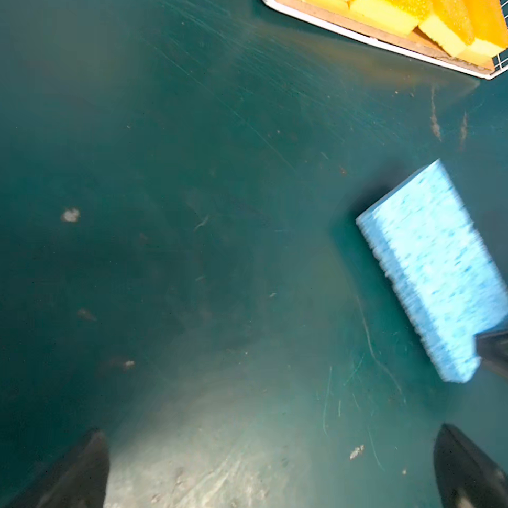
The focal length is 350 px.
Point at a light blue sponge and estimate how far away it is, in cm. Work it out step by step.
Location: (422, 238)
Edge pixels: (396, 188), (476, 334)
Size in the image = √((476 − 396)² + (334 − 188)²) = 166 px
Real size ≈ 10.6 cm
Distance from the camera = focal length × real size ÷ size in the image = 350 × 10.6 ÷ 166 = 22.3 cm
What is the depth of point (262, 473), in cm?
16.8
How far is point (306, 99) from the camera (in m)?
0.23
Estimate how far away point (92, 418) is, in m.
0.14
